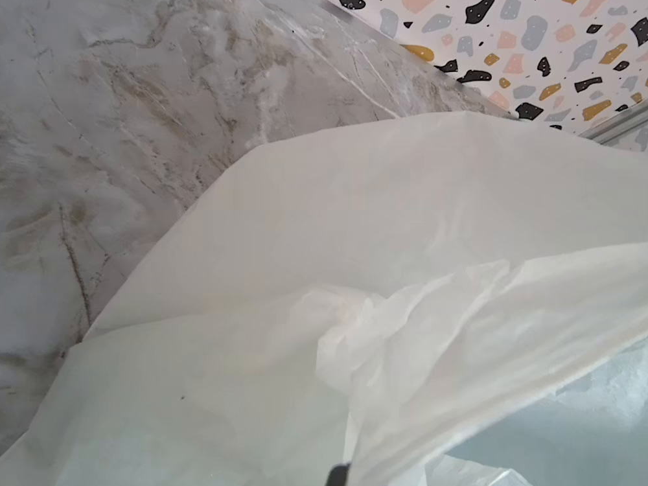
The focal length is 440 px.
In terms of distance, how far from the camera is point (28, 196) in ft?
0.931

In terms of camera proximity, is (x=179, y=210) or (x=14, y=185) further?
(x=179, y=210)

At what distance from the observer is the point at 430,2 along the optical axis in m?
0.559

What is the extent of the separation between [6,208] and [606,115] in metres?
0.886

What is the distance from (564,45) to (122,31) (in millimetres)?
592

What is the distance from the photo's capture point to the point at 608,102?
0.734m

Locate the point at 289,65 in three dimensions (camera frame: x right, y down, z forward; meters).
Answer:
(-0.033, -0.168, 0.447)

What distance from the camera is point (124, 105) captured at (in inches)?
13.22

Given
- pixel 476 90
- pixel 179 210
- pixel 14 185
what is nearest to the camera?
pixel 14 185

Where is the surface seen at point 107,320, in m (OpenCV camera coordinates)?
(-0.126, 0.043, 0.271)

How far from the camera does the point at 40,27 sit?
1.051 feet

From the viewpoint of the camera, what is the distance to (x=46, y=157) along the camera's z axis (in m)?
0.296

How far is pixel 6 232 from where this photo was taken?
271 mm

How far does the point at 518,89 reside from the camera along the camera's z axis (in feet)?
2.311

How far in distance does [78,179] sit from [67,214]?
0.99 inches

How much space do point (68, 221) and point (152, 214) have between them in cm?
5.0

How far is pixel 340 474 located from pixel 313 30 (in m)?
0.476

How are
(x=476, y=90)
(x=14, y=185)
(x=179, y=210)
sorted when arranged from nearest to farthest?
(x=14, y=185) → (x=179, y=210) → (x=476, y=90)

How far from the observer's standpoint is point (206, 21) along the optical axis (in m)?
0.404

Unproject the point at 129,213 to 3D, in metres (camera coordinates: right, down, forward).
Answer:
(-0.132, -0.019, 0.313)

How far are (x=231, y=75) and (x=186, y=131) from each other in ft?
0.250
